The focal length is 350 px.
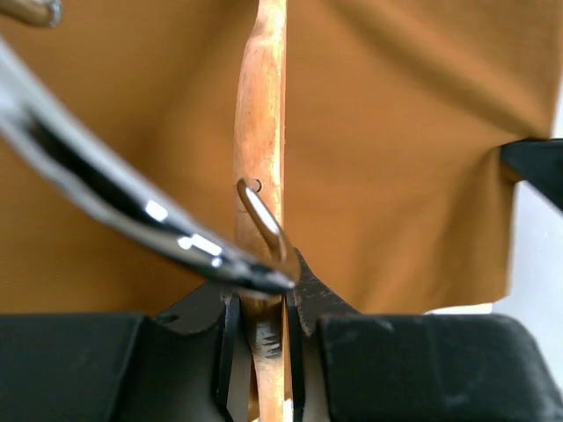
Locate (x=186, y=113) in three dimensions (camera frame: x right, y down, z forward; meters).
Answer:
(-0.050, -0.052, 0.176)

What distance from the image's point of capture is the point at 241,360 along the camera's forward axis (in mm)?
92

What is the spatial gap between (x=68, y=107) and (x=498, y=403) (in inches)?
7.10

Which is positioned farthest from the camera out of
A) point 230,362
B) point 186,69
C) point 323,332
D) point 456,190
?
point 456,190

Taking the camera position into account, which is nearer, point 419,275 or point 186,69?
point 186,69

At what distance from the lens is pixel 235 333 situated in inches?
3.12

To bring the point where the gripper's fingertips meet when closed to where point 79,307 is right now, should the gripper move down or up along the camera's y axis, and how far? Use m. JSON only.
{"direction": "down", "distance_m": 0.029}

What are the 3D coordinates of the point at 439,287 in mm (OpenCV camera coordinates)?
(119, 54, 261)

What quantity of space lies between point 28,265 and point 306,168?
147 mm

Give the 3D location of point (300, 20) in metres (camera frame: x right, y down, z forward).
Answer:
(0.009, -0.102, 0.178)

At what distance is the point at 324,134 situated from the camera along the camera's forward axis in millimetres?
199

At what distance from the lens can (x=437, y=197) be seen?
0.246 meters

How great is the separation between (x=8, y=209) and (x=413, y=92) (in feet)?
0.735

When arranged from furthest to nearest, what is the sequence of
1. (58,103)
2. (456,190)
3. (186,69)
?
(456,190) > (186,69) > (58,103)

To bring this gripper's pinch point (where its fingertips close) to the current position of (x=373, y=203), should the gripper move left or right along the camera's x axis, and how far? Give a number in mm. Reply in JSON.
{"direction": "right", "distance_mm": 64}

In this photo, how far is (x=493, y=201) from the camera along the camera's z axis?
0.821ft

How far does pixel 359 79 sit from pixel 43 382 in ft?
0.669

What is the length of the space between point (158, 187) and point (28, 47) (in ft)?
0.254

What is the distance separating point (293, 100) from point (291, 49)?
26 mm

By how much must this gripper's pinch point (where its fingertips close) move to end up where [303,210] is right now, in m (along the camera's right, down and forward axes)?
(0.018, -0.019, 0.055)

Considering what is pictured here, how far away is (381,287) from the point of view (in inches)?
9.45

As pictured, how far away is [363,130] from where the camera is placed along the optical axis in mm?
207

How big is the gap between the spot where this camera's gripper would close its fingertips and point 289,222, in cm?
5.4

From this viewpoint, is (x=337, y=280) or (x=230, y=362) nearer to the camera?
(x=230, y=362)

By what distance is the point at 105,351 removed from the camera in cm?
3.2

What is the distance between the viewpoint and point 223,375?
6.5 cm

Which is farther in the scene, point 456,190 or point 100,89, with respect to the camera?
point 456,190
